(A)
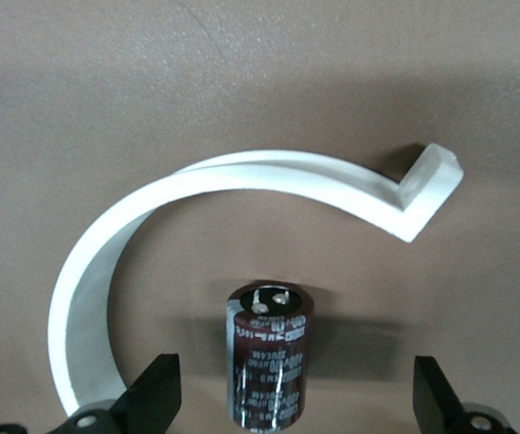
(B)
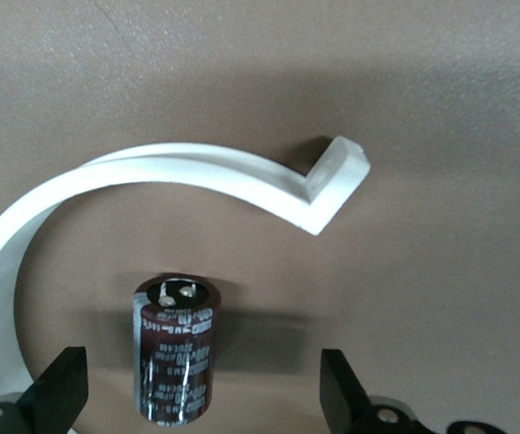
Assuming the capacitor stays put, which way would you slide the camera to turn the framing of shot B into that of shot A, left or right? left
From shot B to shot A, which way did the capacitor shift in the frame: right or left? right
